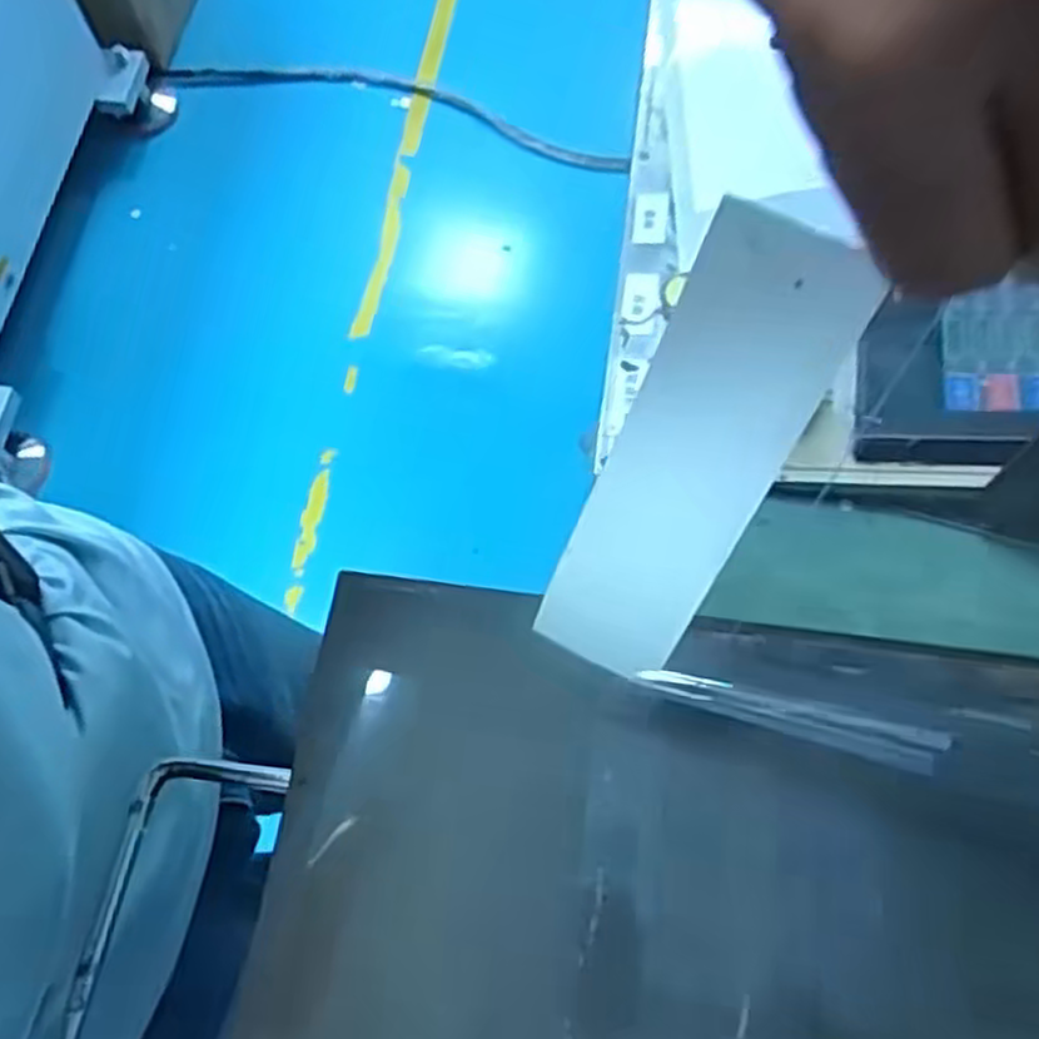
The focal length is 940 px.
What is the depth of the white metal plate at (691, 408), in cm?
24.0
